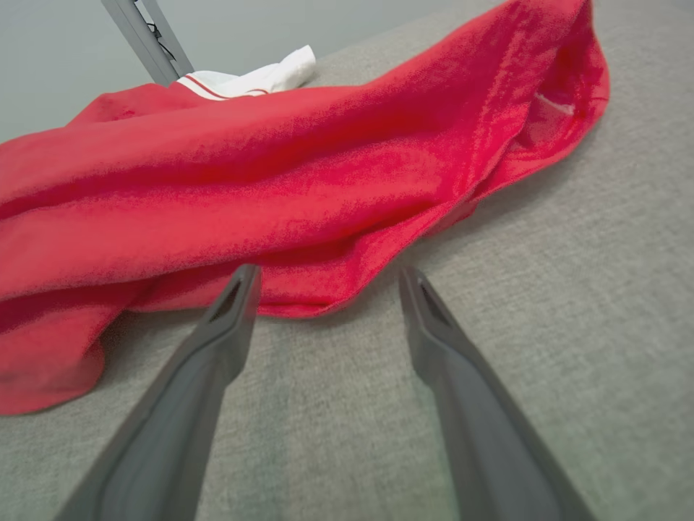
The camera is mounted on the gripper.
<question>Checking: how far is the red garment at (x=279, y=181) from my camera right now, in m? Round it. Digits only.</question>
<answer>0.13</answer>
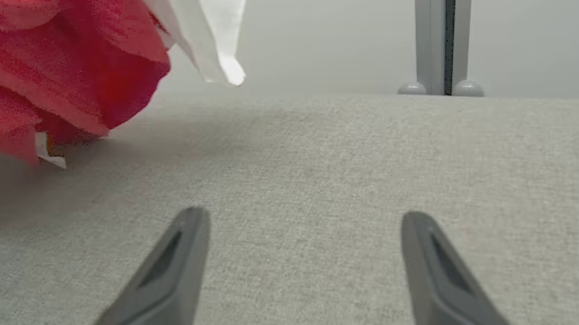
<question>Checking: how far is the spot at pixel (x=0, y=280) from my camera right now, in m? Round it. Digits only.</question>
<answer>0.25</answer>
